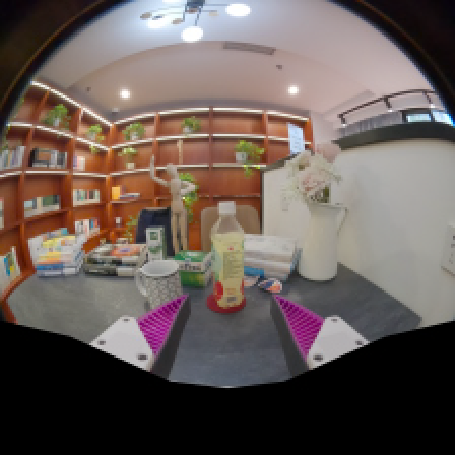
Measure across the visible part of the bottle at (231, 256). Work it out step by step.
Actual size ≈ 5.1 cm
Opposite edges: (214, 256), (242, 256)
Size in the image = 242 − 214 = 28 px
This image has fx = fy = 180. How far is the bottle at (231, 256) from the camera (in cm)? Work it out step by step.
Depth = focal length × actual size / size in the image = 180 × 5.1 / 28 = 32.8 cm
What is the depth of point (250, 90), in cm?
190.0
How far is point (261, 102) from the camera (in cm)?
220.6
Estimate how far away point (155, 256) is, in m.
0.526
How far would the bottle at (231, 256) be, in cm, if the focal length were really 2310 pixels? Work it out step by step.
Depth = focal length × actual size / size in the image = 2310 × 5.1 / 28 = 420.8 cm
